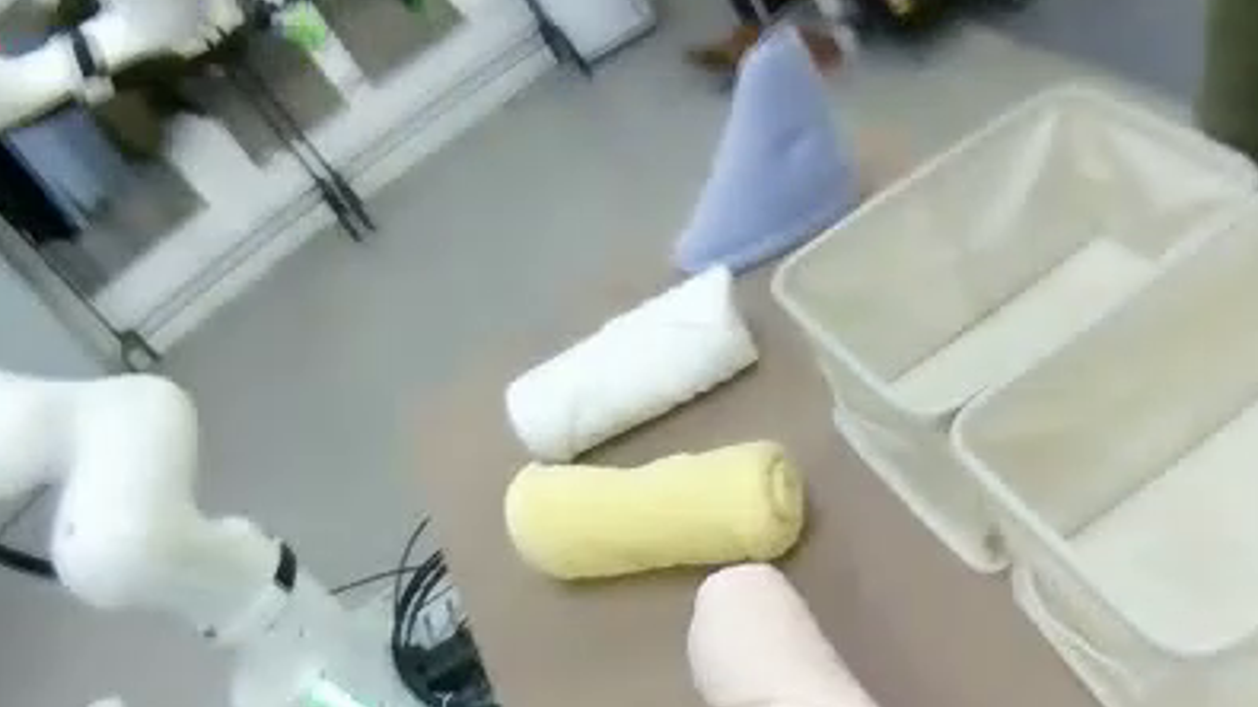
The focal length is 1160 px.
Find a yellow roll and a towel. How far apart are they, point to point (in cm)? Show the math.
Yellow roll: at (692, 507), depth ≈ 78.4 cm
Towel: at (673, 348), depth ≈ 93.3 cm
Offset in the image plane ≈ 13.0 cm
Depth offset = 93.3 − 78.4 = 14.9 cm
Distance = √(offset in the image plane² + depth offset²) = √(13.0² + 14.9²) = 19.8 cm
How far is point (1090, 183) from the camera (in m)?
0.805
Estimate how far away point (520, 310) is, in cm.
314.1
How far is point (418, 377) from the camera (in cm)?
318.1
